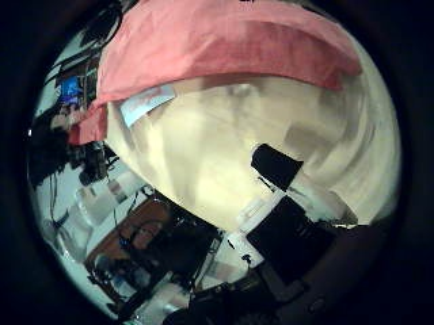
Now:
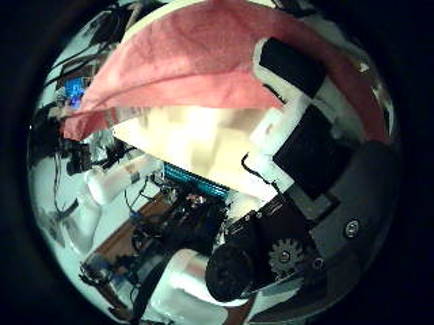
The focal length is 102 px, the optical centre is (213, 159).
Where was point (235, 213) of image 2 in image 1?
[221, 257]
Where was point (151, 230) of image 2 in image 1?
[139, 258]
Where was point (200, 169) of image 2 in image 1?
[185, 204]
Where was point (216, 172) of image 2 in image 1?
[203, 212]
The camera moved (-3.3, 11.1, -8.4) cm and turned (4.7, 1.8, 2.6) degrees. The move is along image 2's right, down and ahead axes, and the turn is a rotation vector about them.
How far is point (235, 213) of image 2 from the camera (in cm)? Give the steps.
Match in image 1: (221, 257)
Lens distortion: too large to triangulate
Depth by eye ≈ 25.6 cm
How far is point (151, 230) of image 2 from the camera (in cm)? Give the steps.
Match in image 1: (139, 258)
Lens distortion: too large to triangulate
Depth by eye ≈ 21.9 cm
